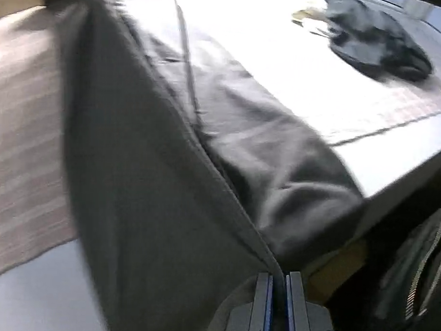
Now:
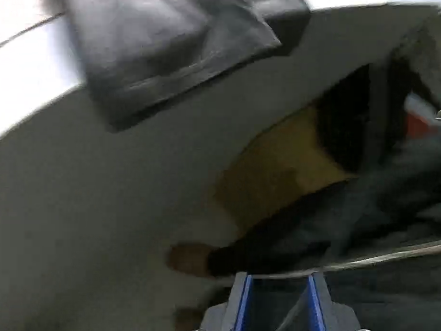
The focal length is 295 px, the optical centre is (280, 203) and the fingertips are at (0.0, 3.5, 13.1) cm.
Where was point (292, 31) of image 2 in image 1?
[348, 226]
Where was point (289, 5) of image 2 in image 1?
[345, 203]
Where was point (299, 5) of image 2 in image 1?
[355, 199]
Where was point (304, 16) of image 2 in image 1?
[359, 209]
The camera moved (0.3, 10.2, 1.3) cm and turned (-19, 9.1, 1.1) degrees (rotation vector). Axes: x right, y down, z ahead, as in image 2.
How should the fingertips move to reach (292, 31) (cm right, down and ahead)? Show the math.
Same point in image 1: (348, 226)
Lens distortion: too large to triangulate
Depth by eye ≈ 24.7 cm
Right of the camera ≈ 1.1 cm
Down from the camera ≈ -16.4 cm
Offset = (right, down, depth) - fingertips = (1.1, -16.4, 24.7) - (0.0, 3.5, 13.1) = (1.1, -19.9, 11.6) cm
Is that point where the fingertips would close? no
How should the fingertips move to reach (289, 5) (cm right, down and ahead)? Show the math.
Same point in image 1: (345, 203)
Lens distortion: too large to triangulate
Depth by eye ≈ 22.2 cm
Right of the camera ≈ 0.8 cm
Down from the camera ≈ -17.8 cm
Offset = (right, down, depth) - fingertips = (0.8, -17.8, 22.2) - (0.0, 3.5, 13.1) = (0.8, -21.3, 9.1) cm
Is that point where the fingertips would close? no
